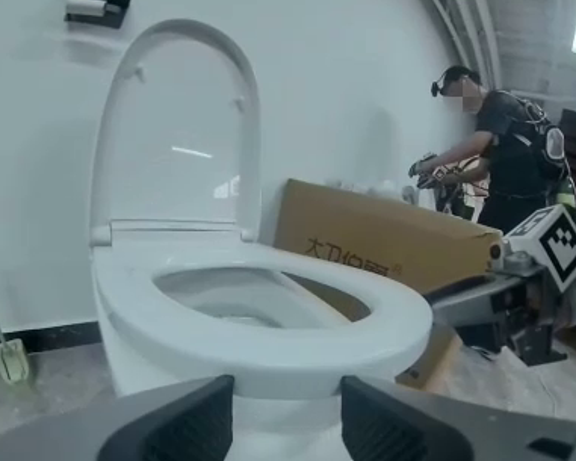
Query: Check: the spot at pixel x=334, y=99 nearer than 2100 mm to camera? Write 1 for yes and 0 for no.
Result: 1
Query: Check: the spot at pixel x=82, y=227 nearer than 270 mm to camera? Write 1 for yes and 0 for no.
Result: 0
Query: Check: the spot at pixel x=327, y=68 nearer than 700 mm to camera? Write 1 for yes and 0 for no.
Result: 0
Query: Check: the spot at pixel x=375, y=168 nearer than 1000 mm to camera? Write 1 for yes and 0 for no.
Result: 0
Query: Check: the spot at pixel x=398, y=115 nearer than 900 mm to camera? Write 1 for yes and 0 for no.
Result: 0
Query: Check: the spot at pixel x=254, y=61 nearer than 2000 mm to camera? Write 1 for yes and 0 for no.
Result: 1
